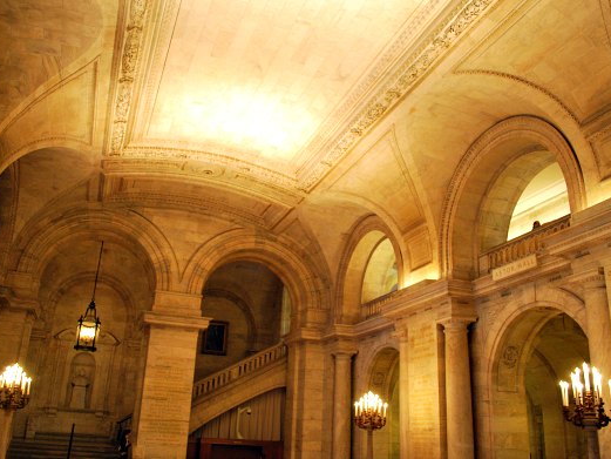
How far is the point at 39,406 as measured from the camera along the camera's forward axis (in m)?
17.3

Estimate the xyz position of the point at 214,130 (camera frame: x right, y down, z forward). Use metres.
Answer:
(-1.75, -1.89, 11.96)

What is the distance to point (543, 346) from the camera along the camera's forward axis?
48.1ft

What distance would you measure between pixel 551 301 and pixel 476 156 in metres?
2.93

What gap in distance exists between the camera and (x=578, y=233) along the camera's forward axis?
26.2 ft

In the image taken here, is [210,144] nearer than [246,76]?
No

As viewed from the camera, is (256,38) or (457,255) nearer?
(256,38)

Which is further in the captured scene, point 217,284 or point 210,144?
point 217,284

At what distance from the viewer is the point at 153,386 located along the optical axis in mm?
13886

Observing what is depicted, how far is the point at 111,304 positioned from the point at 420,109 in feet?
41.4

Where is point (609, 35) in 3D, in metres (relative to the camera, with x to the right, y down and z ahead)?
(3.74, -2.38, 7.61)

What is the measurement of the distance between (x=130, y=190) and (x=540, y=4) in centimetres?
1002

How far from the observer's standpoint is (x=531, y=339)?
34.8 ft

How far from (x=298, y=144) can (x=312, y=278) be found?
197 inches

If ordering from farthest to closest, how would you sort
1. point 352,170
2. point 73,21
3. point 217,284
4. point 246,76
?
point 217,284, point 352,170, point 246,76, point 73,21

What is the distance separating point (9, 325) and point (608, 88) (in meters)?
12.1

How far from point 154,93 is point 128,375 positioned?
10570 millimetres

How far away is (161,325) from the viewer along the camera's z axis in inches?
564

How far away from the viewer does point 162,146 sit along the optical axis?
40.9 ft

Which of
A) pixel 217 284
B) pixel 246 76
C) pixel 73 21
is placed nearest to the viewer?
pixel 73 21

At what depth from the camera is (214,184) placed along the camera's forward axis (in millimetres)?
13874

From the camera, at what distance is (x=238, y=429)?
1585 centimetres

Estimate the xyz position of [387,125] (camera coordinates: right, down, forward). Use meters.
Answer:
(1.42, -1.81, 10.75)
